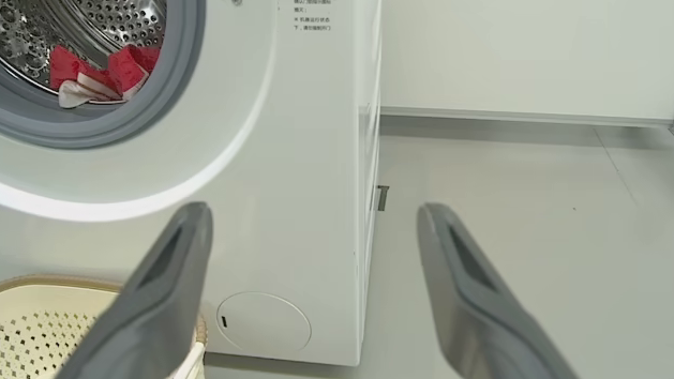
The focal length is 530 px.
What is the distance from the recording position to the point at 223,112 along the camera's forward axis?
1.524 feet

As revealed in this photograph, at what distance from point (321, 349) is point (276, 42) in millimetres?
354

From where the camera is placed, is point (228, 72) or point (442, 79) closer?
point (228, 72)

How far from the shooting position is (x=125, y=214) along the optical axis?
0.515m

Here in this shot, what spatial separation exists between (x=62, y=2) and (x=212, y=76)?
1.730 feet

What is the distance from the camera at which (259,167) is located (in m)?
0.470

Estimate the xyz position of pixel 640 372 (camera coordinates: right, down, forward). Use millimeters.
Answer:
(356, 216, 632)

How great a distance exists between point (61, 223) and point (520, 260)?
0.635m

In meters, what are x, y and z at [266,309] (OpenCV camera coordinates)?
(-0.080, 0.132, 0.568)

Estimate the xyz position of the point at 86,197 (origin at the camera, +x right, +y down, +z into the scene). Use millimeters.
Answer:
(-264, 7, 526)

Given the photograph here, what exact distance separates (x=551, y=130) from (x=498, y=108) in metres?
0.194

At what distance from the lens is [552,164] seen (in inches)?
41.19

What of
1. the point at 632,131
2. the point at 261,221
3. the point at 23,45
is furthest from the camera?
the point at 632,131

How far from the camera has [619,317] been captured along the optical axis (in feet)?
2.316

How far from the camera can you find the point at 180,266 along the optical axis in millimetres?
90

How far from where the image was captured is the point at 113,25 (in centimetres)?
81.6

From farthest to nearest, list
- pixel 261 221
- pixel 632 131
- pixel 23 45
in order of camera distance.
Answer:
pixel 632 131 → pixel 23 45 → pixel 261 221

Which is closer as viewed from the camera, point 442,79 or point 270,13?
point 270,13

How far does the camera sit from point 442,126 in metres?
1.200

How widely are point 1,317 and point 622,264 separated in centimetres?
83.2

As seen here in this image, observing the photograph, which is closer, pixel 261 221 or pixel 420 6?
pixel 261 221

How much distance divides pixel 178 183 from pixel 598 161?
862mm

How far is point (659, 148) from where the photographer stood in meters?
1.095
